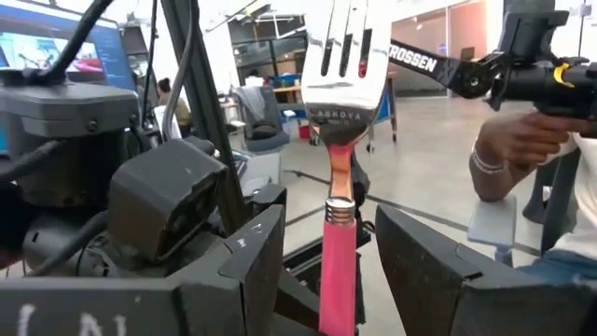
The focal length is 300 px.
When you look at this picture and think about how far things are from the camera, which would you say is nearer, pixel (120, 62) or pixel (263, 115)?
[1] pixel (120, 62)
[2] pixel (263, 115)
[1]
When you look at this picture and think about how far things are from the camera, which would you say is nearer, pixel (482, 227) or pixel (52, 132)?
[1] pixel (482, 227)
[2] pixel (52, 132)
[2]
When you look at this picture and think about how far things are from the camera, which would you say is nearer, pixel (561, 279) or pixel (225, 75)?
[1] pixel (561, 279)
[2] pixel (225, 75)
[1]
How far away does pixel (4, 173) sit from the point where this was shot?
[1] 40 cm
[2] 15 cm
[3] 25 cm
[2]
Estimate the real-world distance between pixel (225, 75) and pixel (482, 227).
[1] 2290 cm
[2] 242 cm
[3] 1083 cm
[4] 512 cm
[4]
